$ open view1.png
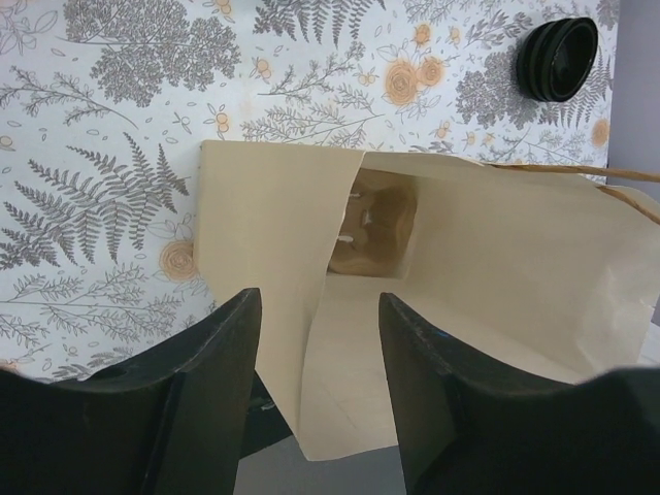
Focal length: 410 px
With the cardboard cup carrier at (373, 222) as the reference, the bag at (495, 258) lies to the right in the picture.
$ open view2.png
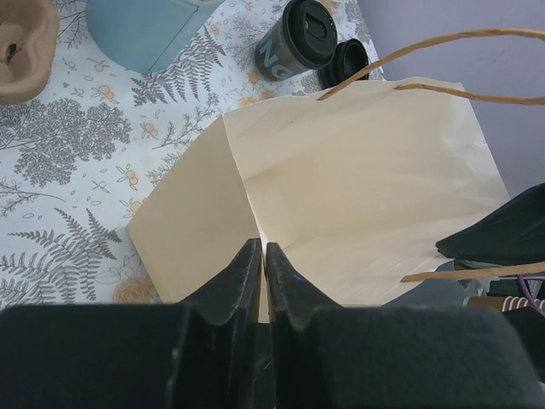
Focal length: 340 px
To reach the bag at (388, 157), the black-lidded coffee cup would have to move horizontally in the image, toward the right.
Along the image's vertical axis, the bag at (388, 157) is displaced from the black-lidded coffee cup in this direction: down.
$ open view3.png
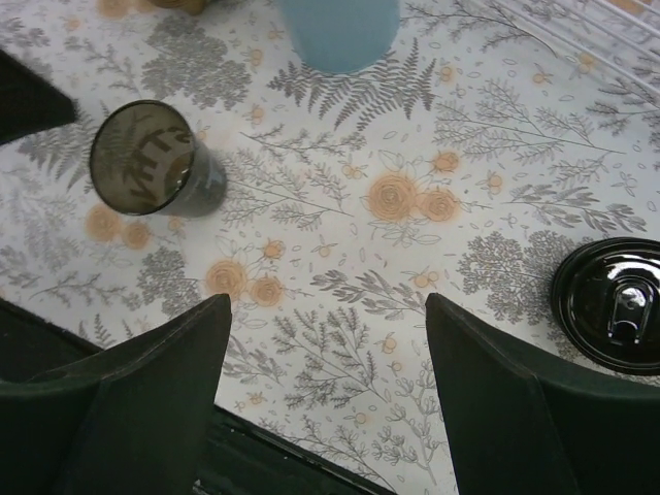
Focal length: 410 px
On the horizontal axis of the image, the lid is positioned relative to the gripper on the right.
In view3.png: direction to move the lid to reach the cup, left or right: left
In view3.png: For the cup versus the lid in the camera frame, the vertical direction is up.
